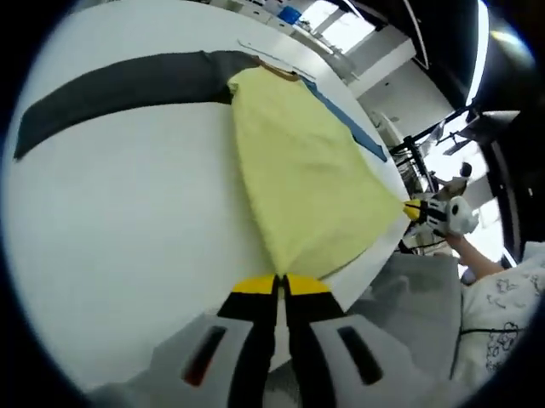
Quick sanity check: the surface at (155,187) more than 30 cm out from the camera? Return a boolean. False
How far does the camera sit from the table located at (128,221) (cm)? Approx. 10.0 cm
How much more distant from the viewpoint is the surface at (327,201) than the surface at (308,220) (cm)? Approx. 3.3 cm
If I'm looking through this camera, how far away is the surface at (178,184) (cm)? Approx. 13.6 cm
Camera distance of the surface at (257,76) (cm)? Approx. 27.0 cm
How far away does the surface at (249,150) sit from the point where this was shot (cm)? Approx. 18.8 cm
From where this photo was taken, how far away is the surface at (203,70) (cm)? Approx. 19.7 cm
